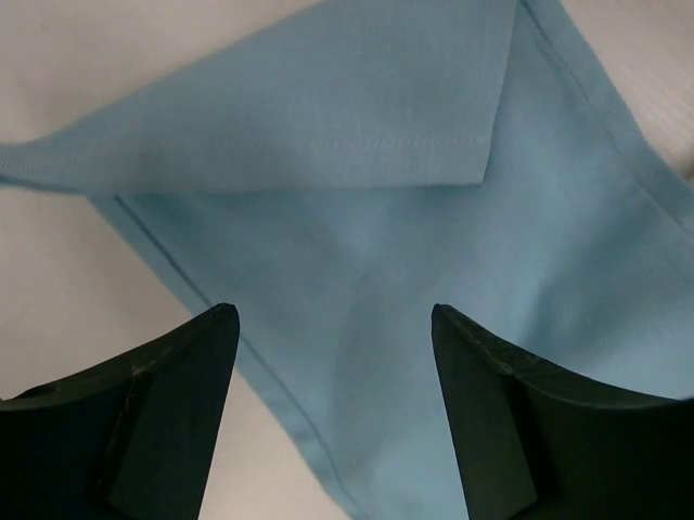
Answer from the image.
how much left or right till im lined up with the cloth at x=512, y=197
Tell me briefly.

Looks like 8.0 centimetres to the right.

8 centimetres forward along the gripper axis — would that still leave it short of the cloth at x=512, y=197?

No.

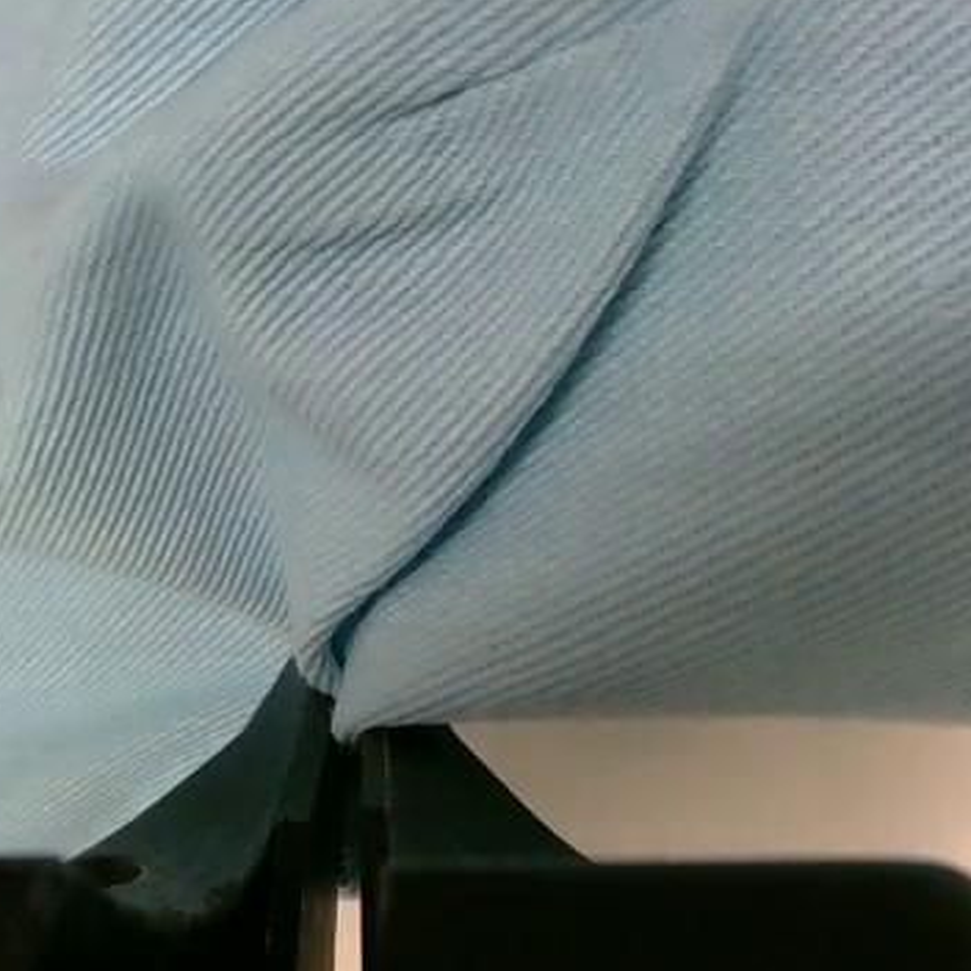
how much left or right till im lined up with the cloth at x=488, y=283
Tell me briefly.

Looks like 1.4 centimetres to the right.

